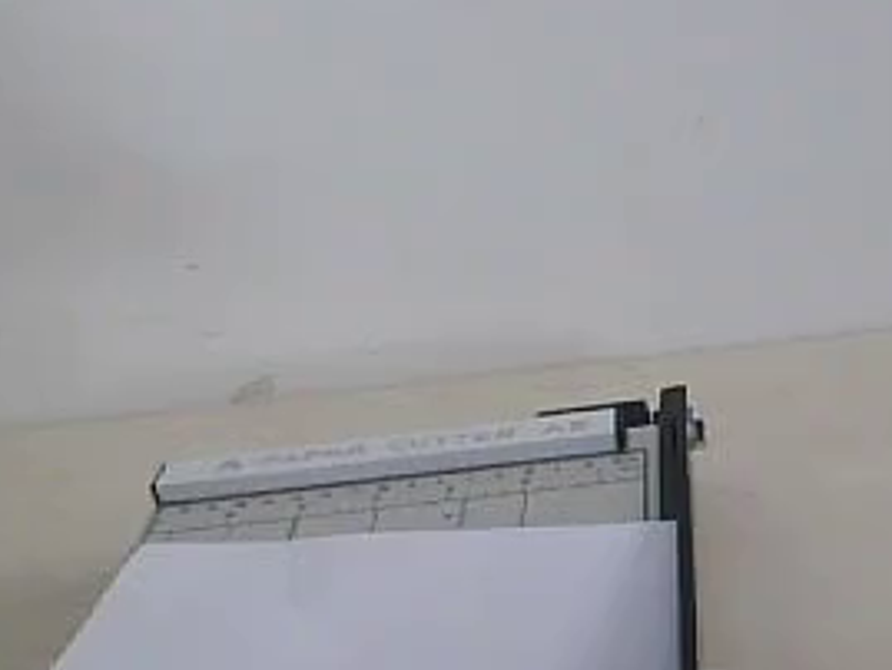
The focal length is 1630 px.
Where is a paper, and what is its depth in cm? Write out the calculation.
Pixel: (356, 641)
Edges: (63, 654), (676, 627)
Size in pixels = √((676 − 63)² + (654 − 627)²) = 614 px
Real size ≈ 18.4 cm
Distance from the camera = focal length × real size / size in pixels = 1630 × 18.4 / 614 = 48.8 cm
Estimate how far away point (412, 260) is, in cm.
69.2
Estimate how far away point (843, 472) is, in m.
0.588
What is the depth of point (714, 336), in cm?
69.8
